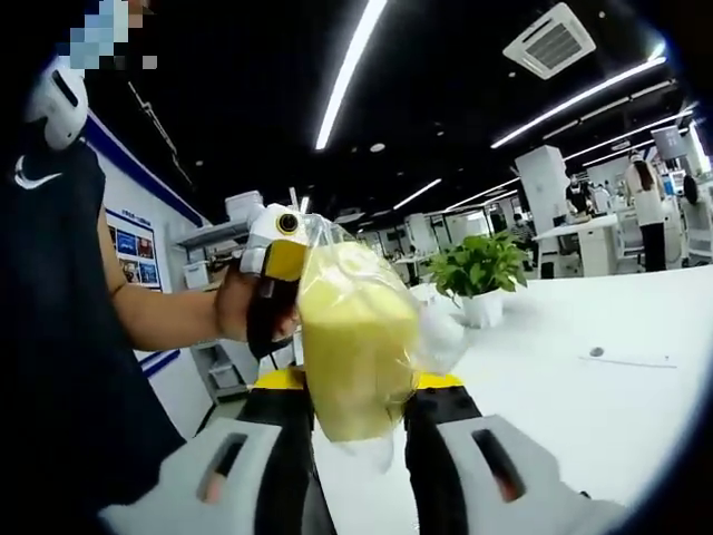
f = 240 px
3D distance between the point at column 375, row 229 and the point at column 513, row 194: 3.7 metres.
sensor-to-point at column 513, row 194 distance: 4.7 metres.
the point at column 497, row 254 depth value: 0.7 metres.
